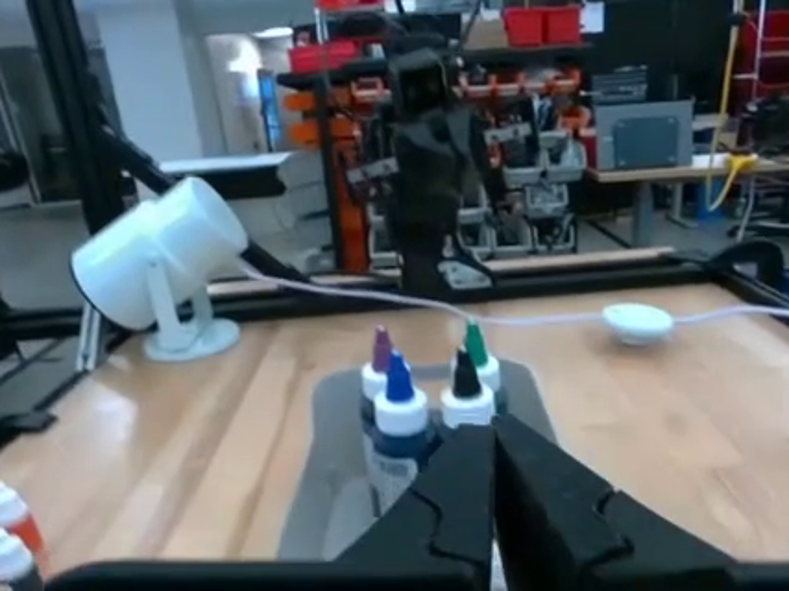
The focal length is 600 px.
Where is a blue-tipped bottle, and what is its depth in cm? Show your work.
Pixel: (405, 436)
Endpoints: (377, 431), (434, 435)
Size in pixels = √((434 − 377)² + (435 − 431)²) = 57 px
Actual size ≈ 2.9 cm
Depth = focal length × actual size ÷ size in pixels = 600 × 2.9 ÷ 57 = 30.5 cm
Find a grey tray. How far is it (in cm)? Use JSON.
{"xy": [327, 519], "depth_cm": 36.4}
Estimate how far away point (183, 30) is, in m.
4.382
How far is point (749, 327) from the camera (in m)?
0.602
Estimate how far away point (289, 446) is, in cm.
46.2
